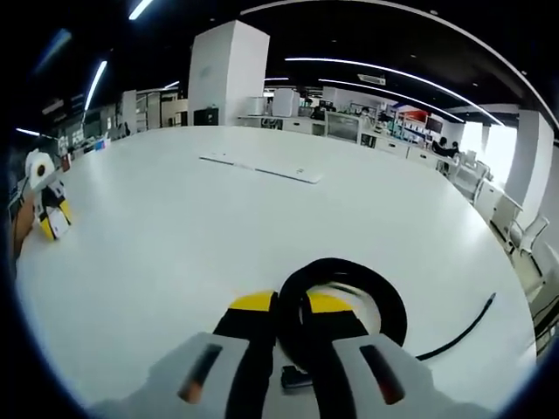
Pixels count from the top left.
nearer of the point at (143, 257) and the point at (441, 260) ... The point at (143, 257).
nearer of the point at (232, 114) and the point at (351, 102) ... The point at (232, 114).
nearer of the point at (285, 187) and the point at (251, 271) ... The point at (251, 271).
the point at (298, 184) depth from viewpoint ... 30.4cm.
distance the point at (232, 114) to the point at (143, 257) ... 308.4cm.
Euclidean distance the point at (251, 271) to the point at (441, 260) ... 21.8cm.
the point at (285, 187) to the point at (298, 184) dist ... 2.6cm.
